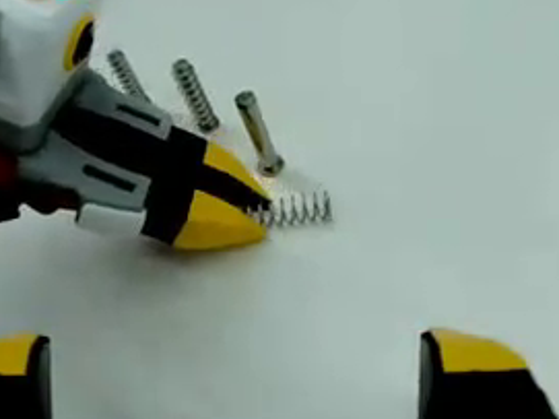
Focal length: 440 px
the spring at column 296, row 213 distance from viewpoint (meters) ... 0.245
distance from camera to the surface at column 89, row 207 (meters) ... 0.180
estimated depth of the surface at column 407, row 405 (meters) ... 0.170
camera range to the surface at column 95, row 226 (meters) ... 0.188
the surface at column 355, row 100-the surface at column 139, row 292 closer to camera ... surface at column 139, row 292
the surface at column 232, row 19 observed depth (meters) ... 0.404
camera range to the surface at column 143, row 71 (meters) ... 0.385
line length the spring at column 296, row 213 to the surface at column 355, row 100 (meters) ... 0.098
